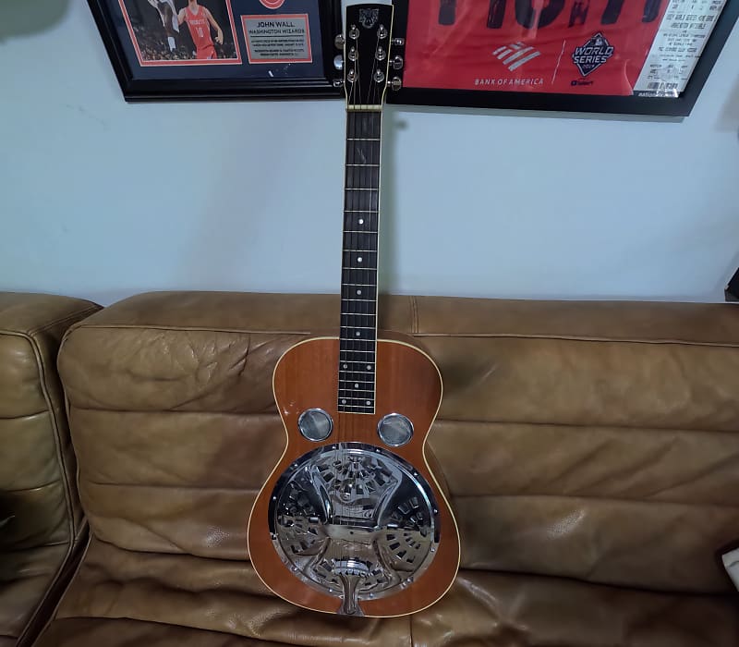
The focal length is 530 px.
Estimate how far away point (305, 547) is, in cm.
83.1
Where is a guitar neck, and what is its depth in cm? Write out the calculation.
Pixel: (360, 262)
Edge pixels: (355, 411), (363, 112)
Span in the image = √((363 − 355)² + (411 − 112)²) = 299 px
True span ≈ 43.4 cm
Depth = focal length × true span / span in the image = 530 × 43.4 / 299 = 76.9 cm
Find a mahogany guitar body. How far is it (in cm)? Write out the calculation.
Pixel: (369, 490)
Edge pixels: (336, 337), (358, 615)
Span in the image = √((358 − 336)² + (615 − 337)²) = 279 px
True span ≈ 42.7 cm
Depth = focal length × true span / span in the image = 530 × 42.7 / 279 = 81.1 cm
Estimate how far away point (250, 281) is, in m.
1.011
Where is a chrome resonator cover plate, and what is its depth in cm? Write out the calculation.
Pixel: (354, 522)
Edge pixels: (274, 487), (433, 555)
Span in the image = √((433 − 274)² + (555 − 487)²) = 173 px
True span ≈ 26.8 cm
Depth = focal length × true span / span in the image = 530 × 26.8 / 173 = 82.1 cm
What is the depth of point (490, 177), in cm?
88.0
